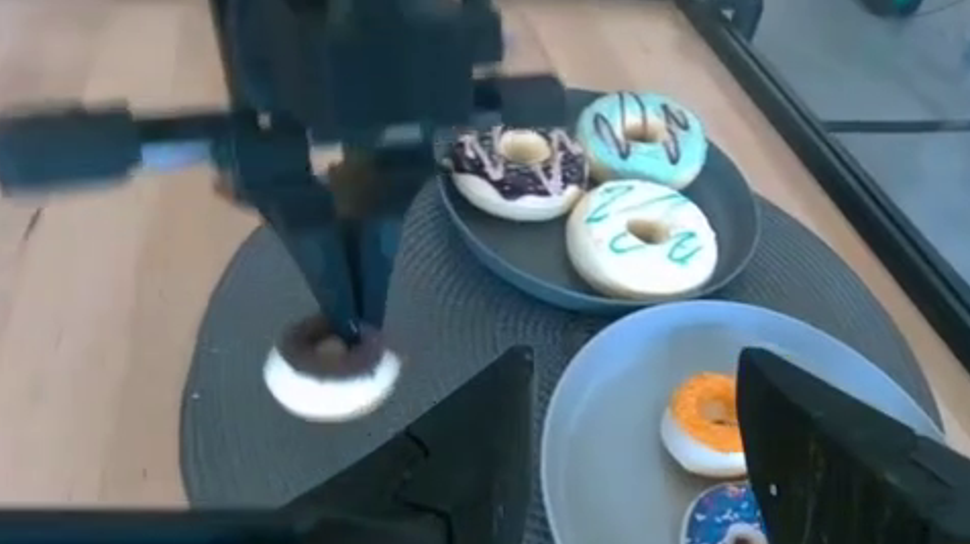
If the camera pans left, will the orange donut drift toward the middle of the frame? no
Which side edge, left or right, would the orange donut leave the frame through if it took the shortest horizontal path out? right
